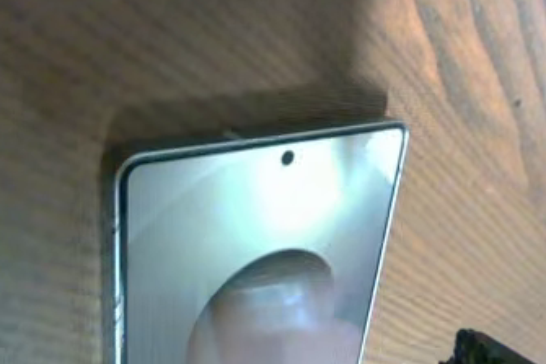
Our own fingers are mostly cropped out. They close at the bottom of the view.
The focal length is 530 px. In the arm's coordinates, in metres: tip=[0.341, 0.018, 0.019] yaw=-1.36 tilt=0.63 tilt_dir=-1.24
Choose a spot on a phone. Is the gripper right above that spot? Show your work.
Phone: pixel (251, 304)
Spot straight below the gripper: (165, 299)
Gap right in the picture ≈ 0.022 m
Gap up in the picture ≈ -0.009 m
Picture right, in the arm's axes = (cos(yaw), sin(yaw)) = (cos(-1.36), sin(-1.36)) = (0.209, -0.978)
Picture up, in the arm's axes = (-sin(yaw), cos(yaw)) = (0.978, 0.209)
Move = gap right * picture right + gap up * picture up = 0.022 * (0.209, -0.978) + (-0.009) * (0.978, 0.209) = (-0.004, -0.023) m
Goal = tip + move = (0.341, 0.018) + (-0.004, -0.023) = (0.337, -0.005) m
Distance to move = sqrt((-0.004)^2 + (-0.023)^2) = 0.023 m
Lined up (within 0.02 m)? 0.023 >= 0.02, so no
